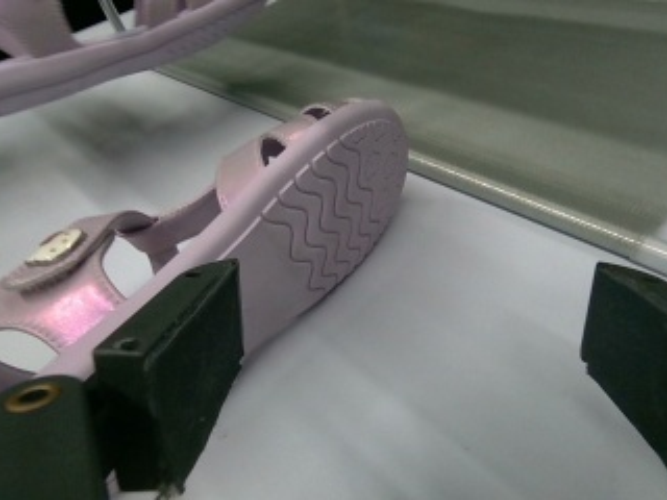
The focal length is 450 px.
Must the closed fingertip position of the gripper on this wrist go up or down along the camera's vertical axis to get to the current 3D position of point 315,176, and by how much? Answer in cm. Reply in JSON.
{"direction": "up", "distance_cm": 3.0}

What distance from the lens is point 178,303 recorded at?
8.0 centimetres

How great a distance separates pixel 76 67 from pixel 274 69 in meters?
0.153

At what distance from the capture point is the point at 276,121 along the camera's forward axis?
0.303 metres

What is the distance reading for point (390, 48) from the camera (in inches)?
13.37

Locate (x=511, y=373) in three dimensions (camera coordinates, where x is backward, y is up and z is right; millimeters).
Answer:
(-147, -42, 60)

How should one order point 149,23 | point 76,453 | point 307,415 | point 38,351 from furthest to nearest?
1. point 149,23
2. point 38,351
3. point 307,415
4. point 76,453

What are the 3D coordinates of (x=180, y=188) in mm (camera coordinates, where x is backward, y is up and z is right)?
(-272, 36, -89)

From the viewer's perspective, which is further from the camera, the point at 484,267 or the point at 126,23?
the point at 126,23

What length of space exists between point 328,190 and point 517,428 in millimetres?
96

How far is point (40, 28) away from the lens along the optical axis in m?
0.222

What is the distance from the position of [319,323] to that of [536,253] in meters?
0.092

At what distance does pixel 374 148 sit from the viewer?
16.4 centimetres

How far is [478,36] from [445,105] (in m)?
0.096

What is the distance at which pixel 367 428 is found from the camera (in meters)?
0.147

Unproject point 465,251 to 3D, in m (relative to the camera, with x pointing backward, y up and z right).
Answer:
(-0.188, 0.000, 0.056)

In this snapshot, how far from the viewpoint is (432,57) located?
315 millimetres

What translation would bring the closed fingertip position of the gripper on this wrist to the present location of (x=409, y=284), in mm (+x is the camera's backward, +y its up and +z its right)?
(-72, -8, 14)

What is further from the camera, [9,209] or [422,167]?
[9,209]

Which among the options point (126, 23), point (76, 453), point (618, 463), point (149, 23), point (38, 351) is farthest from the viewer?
point (126, 23)

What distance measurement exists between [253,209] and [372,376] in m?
0.072

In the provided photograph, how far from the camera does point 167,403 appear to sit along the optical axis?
69 millimetres

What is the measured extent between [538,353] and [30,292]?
0.158 meters

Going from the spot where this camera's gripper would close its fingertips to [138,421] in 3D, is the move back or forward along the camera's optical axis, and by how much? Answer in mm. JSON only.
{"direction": "back", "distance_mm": 44}

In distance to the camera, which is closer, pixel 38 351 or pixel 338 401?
pixel 338 401

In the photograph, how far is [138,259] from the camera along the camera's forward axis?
23.5cm

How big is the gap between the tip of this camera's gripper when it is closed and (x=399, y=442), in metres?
0.062
